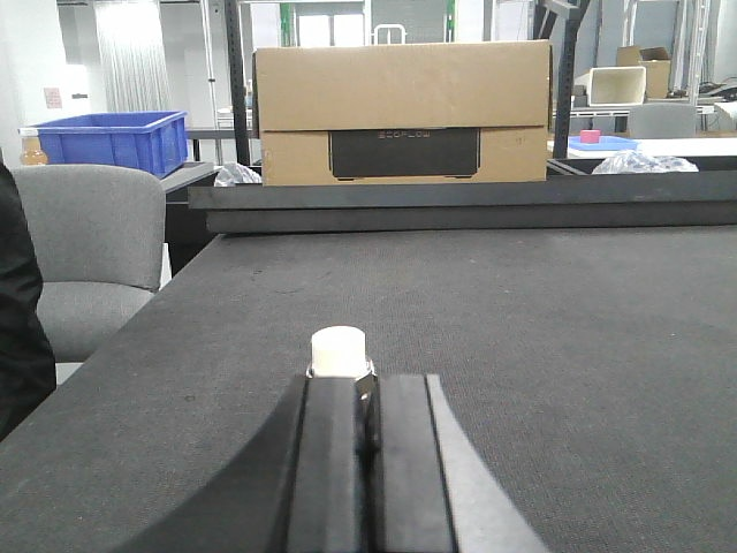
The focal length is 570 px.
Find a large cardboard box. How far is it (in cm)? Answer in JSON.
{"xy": [400, 111], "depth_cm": 87.2}
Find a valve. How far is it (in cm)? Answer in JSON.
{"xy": [339, 349], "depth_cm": 34.6}
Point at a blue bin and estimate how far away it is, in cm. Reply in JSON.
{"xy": [115, 137], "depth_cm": 136.4}
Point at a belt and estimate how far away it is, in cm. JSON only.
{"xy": [553, 347], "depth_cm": 52.6}
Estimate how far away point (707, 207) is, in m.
0.891
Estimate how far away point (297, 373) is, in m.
0.493
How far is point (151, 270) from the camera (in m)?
1.094
